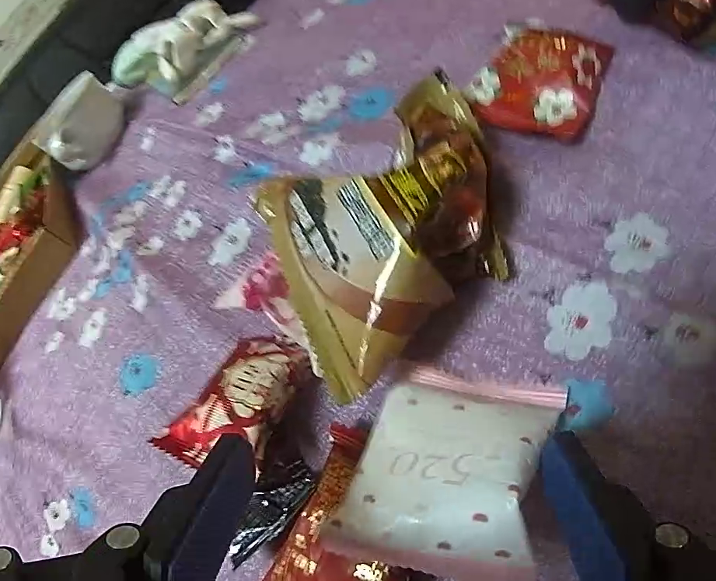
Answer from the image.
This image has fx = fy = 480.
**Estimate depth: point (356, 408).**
6 in.

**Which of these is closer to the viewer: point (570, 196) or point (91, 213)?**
Point (570, 196).

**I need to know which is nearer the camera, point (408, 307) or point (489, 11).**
Point (408, 307).

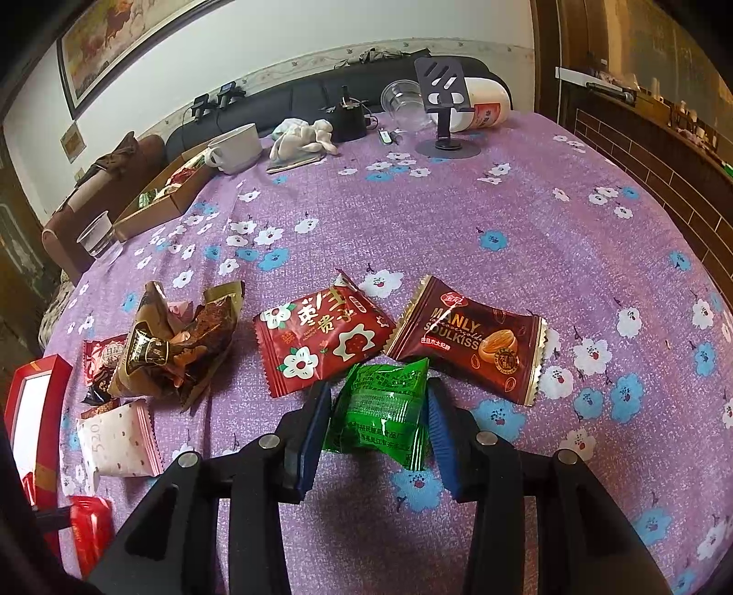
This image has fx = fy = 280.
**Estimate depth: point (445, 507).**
4 in.

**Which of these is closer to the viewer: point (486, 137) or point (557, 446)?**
Point (557, 446).

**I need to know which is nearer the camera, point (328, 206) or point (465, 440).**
Point (465, 440).

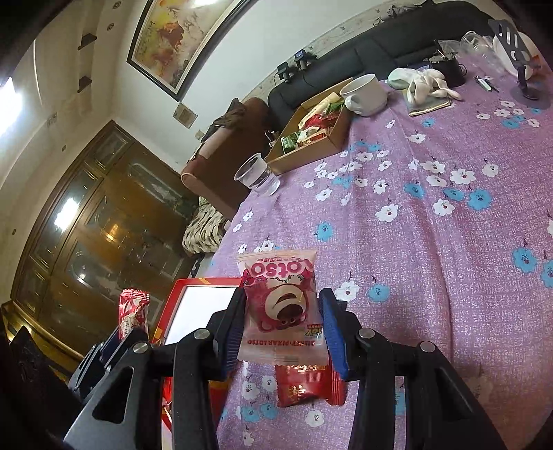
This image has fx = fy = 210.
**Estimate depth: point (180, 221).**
116 in.

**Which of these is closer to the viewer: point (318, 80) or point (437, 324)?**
Point (437, 324).

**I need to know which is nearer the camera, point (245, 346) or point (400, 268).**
Point (245, 346).

